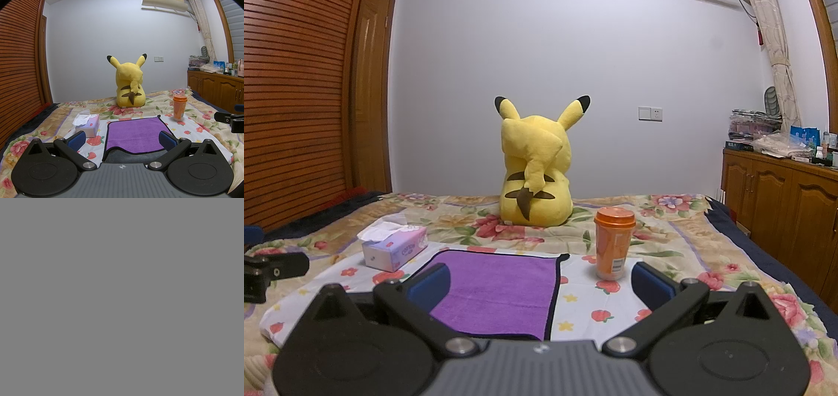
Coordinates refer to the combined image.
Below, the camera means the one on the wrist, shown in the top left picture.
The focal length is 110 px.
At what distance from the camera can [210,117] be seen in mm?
582

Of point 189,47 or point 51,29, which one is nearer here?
point 51,29

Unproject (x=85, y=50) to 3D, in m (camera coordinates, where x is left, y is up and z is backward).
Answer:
(0.607, 0.885, -1.611)

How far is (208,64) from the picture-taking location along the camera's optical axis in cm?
136.4

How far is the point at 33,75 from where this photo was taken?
0.690 metres

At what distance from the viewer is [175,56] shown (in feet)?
5.666

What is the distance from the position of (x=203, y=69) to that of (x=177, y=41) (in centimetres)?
69.1

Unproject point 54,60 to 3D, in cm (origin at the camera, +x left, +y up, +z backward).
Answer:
(119.2, 78.0, -159.5)

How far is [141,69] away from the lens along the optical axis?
1785 millimetres

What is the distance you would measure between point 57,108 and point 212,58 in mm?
2236

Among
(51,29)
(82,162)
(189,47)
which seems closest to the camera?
(82,162)

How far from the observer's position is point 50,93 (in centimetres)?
170.5

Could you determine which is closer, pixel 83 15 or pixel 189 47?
pixel 83 15

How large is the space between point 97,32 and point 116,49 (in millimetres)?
454

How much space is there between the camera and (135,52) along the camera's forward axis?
1688 mm

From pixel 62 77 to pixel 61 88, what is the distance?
0.659 feet

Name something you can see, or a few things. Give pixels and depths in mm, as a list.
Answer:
- purple towel (134,134): 491 mm
- bed (198,106): 770 mm
- tissue box (90,124): 488 mm

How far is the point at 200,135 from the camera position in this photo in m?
0.409
